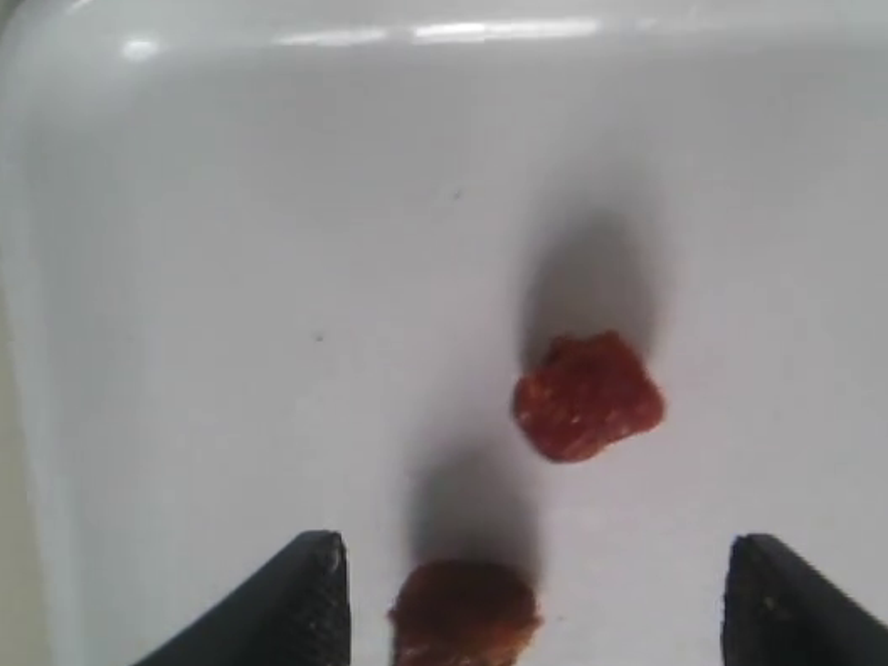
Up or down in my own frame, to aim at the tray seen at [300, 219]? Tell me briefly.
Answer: Up in the wrist-cam view.
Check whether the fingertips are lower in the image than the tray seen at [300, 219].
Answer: Yes.
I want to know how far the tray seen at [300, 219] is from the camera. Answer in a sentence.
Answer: It's roughly 157 millimetres from the lens.
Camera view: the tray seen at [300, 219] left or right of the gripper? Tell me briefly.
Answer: Left for the tray seen at [300, 219].
